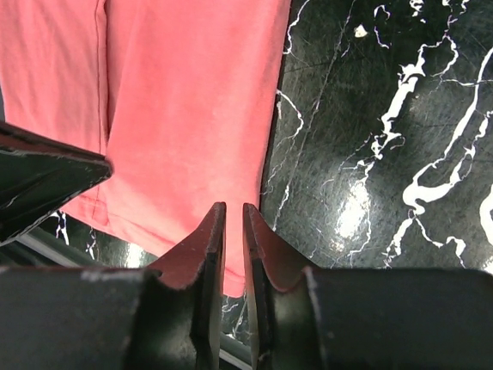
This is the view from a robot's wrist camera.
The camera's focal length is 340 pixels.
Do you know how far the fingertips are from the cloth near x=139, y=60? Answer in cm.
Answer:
15.4
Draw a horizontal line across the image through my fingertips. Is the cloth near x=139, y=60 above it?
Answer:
yes
